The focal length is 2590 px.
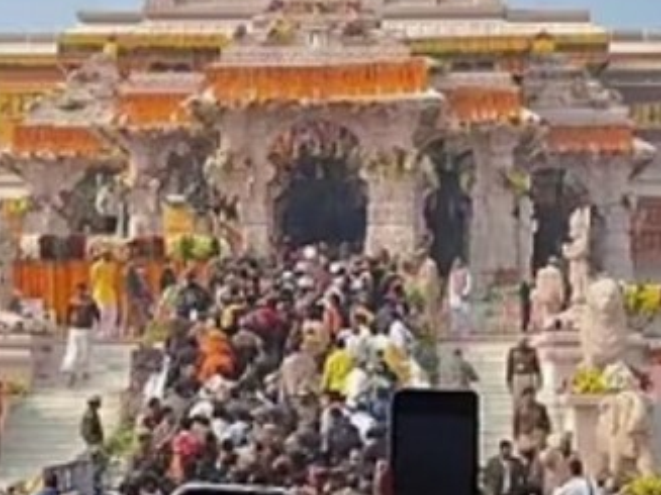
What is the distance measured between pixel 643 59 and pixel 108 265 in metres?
20.2

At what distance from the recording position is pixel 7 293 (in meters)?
37.3

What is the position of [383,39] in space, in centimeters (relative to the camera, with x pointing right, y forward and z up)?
(88, 4363, 350)

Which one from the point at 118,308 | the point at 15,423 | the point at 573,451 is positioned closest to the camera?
the point at 573,451

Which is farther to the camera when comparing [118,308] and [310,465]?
[118,308]

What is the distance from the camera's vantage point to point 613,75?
54.8 metres

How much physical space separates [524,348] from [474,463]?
84.6ft

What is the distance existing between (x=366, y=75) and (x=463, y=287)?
4664 millimetres

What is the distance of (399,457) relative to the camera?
10.1 feet

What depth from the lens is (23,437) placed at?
94.9 feet

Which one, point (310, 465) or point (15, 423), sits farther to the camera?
point (15, 423)

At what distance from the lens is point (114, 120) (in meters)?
46.3

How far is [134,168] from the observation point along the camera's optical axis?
46030mm

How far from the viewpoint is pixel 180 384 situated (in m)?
26.2

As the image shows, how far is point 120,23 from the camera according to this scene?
54.1 metres

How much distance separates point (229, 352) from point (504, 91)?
18.8m

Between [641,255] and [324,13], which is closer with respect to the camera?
[324,13]

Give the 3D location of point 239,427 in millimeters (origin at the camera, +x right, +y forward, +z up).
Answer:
(-717, 20462, -1418)

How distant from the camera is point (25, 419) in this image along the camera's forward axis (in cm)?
2964

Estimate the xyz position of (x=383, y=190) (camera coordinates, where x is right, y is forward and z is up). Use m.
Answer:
(0.87, 42.94, 0.94)

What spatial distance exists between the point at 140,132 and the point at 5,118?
1000 centimetres

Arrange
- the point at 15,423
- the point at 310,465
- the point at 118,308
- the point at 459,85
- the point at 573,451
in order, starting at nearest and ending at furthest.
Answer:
the point at 310,465 < the point at 573,451 < the point at 15,423 < the point at 118,308 < the point at 459,85

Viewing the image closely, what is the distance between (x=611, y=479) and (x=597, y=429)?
5.30 feet
